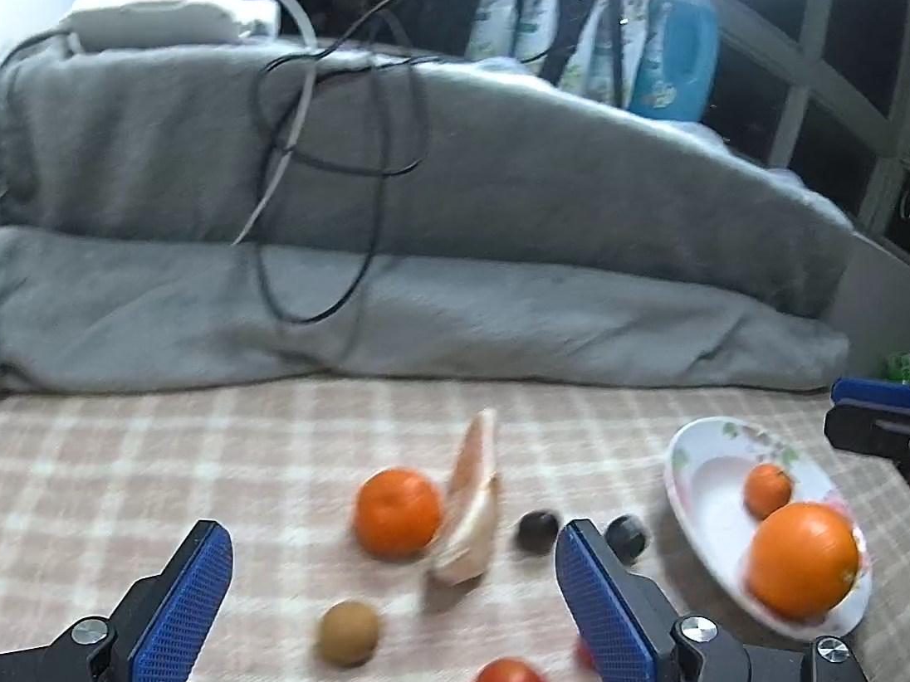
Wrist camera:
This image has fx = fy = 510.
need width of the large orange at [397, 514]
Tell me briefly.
Around 40 mm, I'd say.
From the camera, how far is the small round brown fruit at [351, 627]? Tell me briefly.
About 184 mm from the camera.
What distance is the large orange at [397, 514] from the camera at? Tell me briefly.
I'd say 222 mm.
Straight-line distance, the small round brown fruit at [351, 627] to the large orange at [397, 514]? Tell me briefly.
Close to 56 mm.
